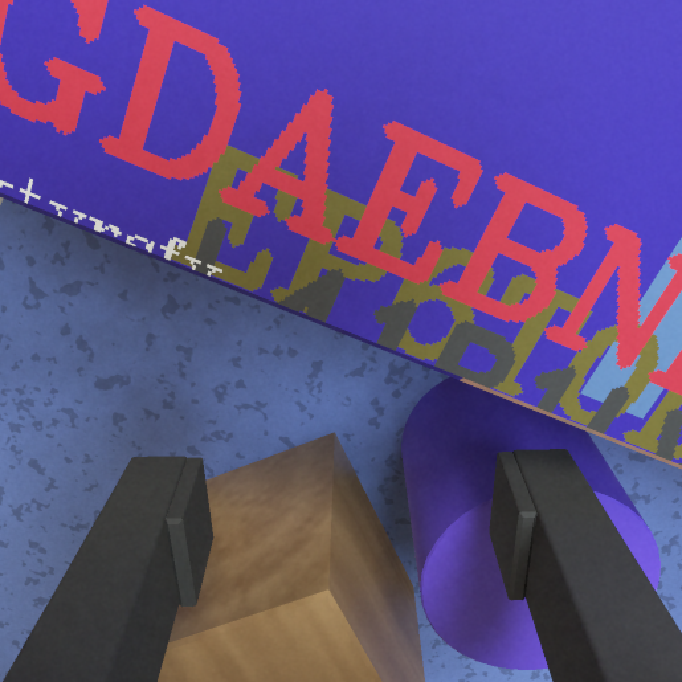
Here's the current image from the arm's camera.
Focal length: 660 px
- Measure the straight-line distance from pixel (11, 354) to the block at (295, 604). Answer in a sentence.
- The straight-line distance between pixel (11, 354) and the block at (295, 604) is 8.7 cm.
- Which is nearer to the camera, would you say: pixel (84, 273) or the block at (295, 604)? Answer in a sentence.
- Out of pixel (84, 273) and the block at (295, 604), closest to the camera is the block at (295, 604).
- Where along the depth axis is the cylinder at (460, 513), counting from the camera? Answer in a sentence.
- Relative to the camera, the cylinder at (460, 513) sits at a depth of 10.8 cm.
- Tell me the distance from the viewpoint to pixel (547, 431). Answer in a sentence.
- From where the picture was taken, pixel (547, 431) is about 12.1 cm away.
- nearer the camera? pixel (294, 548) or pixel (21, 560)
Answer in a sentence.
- Of pixel (21, 560) and pixel (294, 548), the one nearer the lens is pixel (294, 548).
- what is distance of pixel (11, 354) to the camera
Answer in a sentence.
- As far as I can tell, pixel (11, 354) is 14.7 cm from the camera.
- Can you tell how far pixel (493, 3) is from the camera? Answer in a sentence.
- Pixel (493, 3) is at a depth of 6.2 cm.
